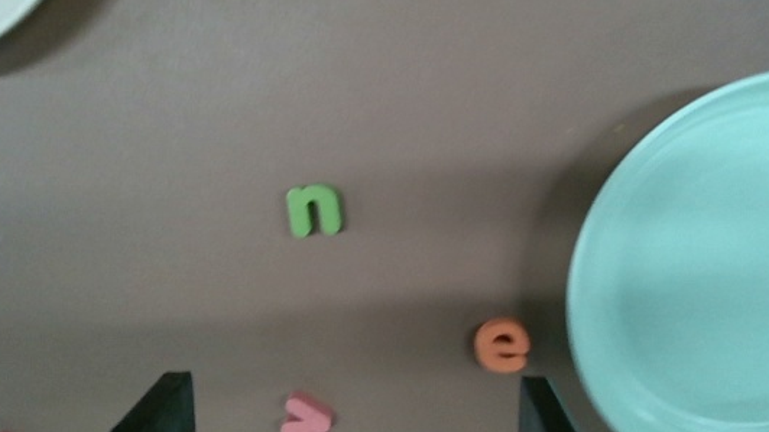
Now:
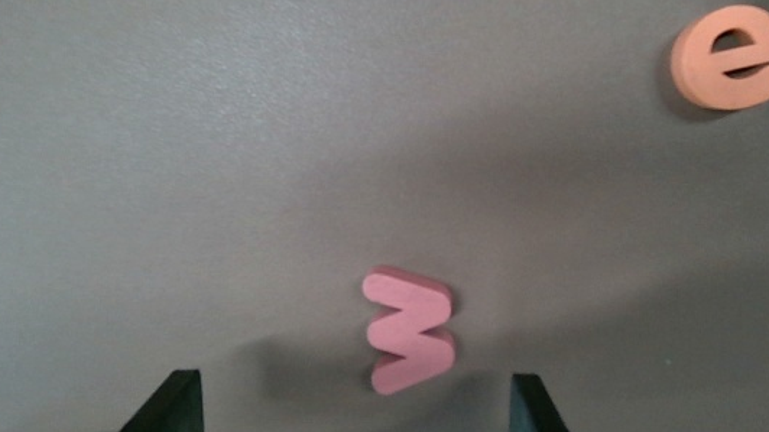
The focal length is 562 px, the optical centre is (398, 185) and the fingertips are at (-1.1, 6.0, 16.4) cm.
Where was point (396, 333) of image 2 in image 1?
[296, 431]
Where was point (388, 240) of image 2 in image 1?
[306, 379]
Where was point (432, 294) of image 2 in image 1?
[323, 415]
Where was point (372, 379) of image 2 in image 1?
out of view
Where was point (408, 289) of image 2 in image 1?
[310, 410]
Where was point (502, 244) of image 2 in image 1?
[367, 397]
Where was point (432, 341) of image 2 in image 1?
out of view
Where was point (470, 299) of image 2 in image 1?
[342, 421]
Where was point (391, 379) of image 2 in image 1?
out of view
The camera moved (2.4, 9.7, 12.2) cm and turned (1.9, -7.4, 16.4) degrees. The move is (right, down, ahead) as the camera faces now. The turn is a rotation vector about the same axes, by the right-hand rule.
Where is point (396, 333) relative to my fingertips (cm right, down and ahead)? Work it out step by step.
Same point in image 1: (296, 431)
Lens distortion: small
With the camera's turn undone = (296, 431) rotated by (-1.9, 7.4, -16.4) degrees = (444, 460)
Shift in y = 460 − 333 = 127 px
Pixels from centre = 460 − 185 = 275 px
Depth = (focal length × move down − pixels from centre × move ahead) / shift = (562 × 9.7 − 275 × 12.2) / 127 = (5451.4 − 3355) / 127 = 2096.4 / 127 = 16.5 cm
Right of the camera = (x − centre x) × depth / focal length = (396 − 398) × 16.5 / 562 = -0.1 cm
Down from the camera = (y − centre y) × depth / focal length = (333 − 185) × 16.5 / 562 = 4.3 cm
Offset = (right, down, depth) − fingertips = (-0.1, 4.3, 16.5) − (-1.1, 6.0, 16.4) = (1.0, -1.7, 0.1) cm
Between the fingers? maybe
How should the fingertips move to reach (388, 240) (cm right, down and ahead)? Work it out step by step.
Same point in image 1: (306, 379)
Lens distortion: small
With the camera's turn undone = (306, 379) rotated by (-1.9, 7.4, -16.4) degrees = (439, 407)
Shift in y = 407 − 240 = 167 px
Pixels from centre = 407 − 185 = 222 px
Depth = (focal length × move down − pixels from centre × move ahead) / shift = (562 × 9.7 − 222 × 12.2) / 167 = (5451.4 − 2708.4) / 167 = 2743 / 167 = 16.4 cm
Right of the camera = (x − centre x) × depth / focal length = (388 − 398) × 16.4 / 562 = -0.3 cm
Down from the camera = (y − centre y) × depth / focal length = (240 − 185) × 16.4 / 562 = 1.6 cm
Offset = (right, down, depth) − fingertips = (-0.3, 1.6, 16.4) − (-1.1, 6.0, 16.4) = (0.8, -4.4, 0.0) cm
Between the fingers? no
